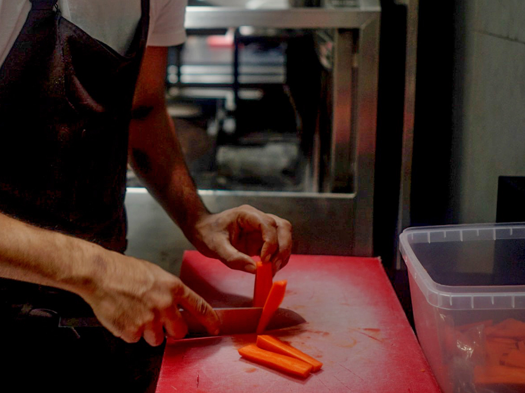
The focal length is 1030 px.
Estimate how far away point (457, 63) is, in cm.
171.6
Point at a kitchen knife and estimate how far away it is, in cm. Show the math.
Pixel: (224, 315)
Endpoints: (59, 323), (303, 319)
Size in the image = √((303 − 59)² + (323 − 319)²) = 244 px
Physical size ≈ 29.7 cm
Depth = focal length × physical size ÷ size in the image = 1030 × 29.7 ÷ 244 = 125.4 cm
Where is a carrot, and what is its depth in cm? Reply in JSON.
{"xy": [514, 380], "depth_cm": 108.3}
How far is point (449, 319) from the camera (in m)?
1.086
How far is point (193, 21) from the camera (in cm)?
173.6
